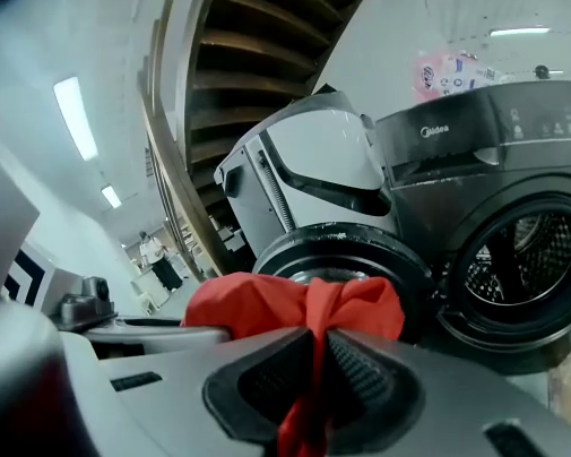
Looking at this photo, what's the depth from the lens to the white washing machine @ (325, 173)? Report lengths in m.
0.520
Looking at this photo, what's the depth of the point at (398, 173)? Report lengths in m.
0.270
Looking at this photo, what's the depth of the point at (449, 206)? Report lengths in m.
0.215
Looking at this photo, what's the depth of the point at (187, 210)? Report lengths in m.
1.248
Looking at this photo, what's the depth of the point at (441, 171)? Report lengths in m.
0.207
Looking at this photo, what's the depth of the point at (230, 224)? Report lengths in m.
1.835
